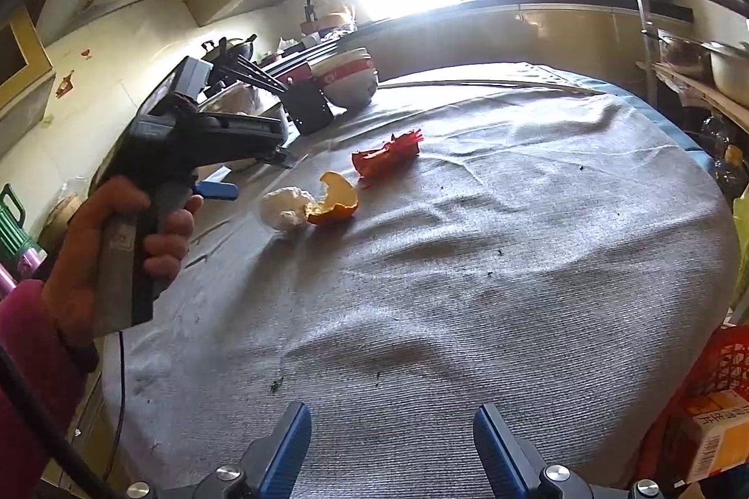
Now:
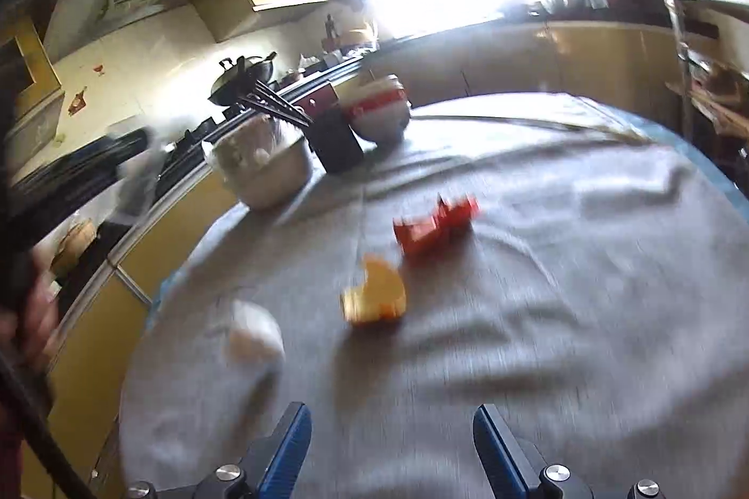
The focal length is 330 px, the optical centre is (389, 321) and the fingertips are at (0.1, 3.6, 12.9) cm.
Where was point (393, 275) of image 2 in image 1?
[348, 186]
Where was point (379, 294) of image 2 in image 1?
[335, 198]
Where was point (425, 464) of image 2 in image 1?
[368, 312]
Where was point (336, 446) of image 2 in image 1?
[292, 313]
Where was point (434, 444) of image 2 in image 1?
[376, 298]
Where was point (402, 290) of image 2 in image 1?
[354, 195]
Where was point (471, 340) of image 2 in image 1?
[409, 225]
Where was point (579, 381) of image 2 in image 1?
[501, 243]
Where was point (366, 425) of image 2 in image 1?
[318, 292]
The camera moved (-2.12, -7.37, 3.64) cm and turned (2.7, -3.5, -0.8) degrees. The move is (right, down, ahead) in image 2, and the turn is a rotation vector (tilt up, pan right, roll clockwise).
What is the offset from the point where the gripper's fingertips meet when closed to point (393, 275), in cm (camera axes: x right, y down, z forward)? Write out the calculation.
Match in image 1: (348, 186)
Lens distortion: too large to triangulate
Depth by eye ≈ 24.4 cm
Right of the camera = (x - centre x) * depth / focal length = (393 - 389) * 24.4 / 330 = 0.3 cm
Down from the camera = (y - centre y) * depth / focal length = (275 - 321) * 24.4 / 330 = -3.4 cm
Offset = (right, down, depth) - fingertips = (0.3, -3.4, 24.4) - (0.1, 3.6, 12.9) = (0.2, -7.0, 11.5) cm
Is that point where the fingertips would close? no
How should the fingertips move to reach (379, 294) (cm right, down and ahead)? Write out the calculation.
Match in image 1: (335, 198)
Lens distortion: too large to triangulate
Depth by eye ≈ 24.3 cm
Right of the camera = (x - centre x) * depth / focal length = (379 - 389) * 24.3 / 330 = -0.7 cm
Down from the camera = (y - centre y) * depth / focal length = (294 - 321) * 24.3 / 330 = -2.0 cm
Offset = (right, down, depth) - fingertips = (-0.7, -2.0, 24.3) - (0.1, 3.6, 12.9) = (-0.8, -5.6, 11.4) cm
Is that point where the fingertips would close? no
